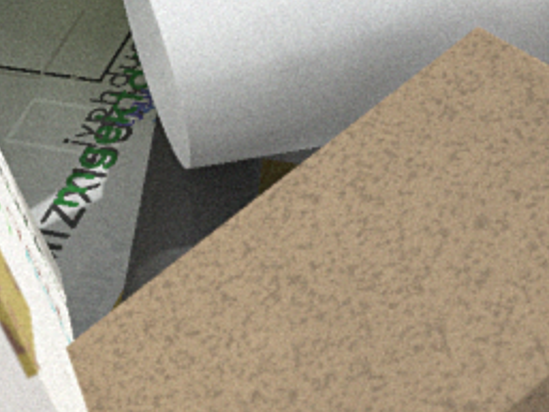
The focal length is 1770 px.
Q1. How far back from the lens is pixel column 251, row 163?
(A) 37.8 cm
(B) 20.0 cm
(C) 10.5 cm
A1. (A)

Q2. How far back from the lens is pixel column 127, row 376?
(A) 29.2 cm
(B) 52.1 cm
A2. (A)

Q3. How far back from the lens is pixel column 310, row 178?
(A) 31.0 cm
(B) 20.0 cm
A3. (A)

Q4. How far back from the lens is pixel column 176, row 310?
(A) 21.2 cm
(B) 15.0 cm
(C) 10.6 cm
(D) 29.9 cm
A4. (D)

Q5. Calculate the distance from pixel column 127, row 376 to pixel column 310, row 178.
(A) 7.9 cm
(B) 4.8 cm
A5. (B)

